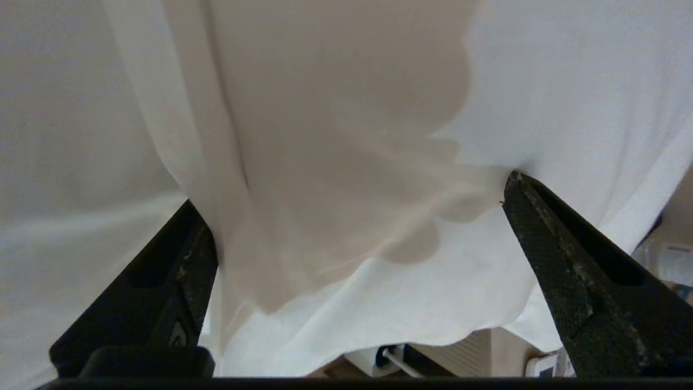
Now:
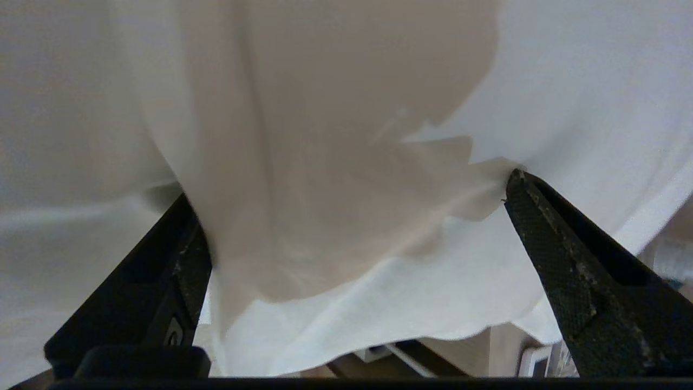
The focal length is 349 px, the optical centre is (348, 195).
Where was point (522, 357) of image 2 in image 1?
[526, 367]
